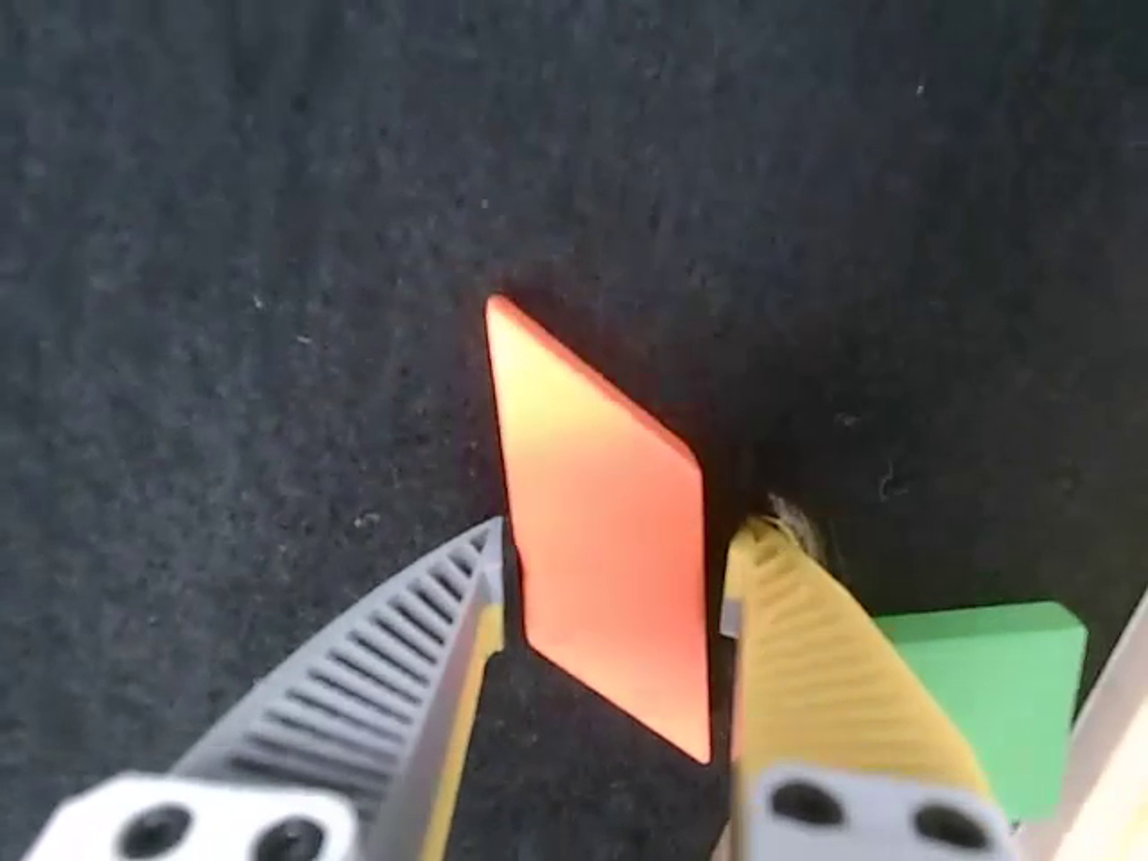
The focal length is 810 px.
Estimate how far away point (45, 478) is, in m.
0.110
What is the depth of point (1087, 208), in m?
0.099
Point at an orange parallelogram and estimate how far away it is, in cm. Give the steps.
Pixel: (603, 485)
Endpoints: (515, 540), (702, 515)
Apparent size = sqrt((702 - 515)^2 + (540 - 515)^2) = 189 px
Physical size: about 2.5 cm
Distance from the camera = focal length * physical size / apparent size = 810 * 2.5 / 189 = 10.7 cm
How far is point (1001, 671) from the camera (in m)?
0.115
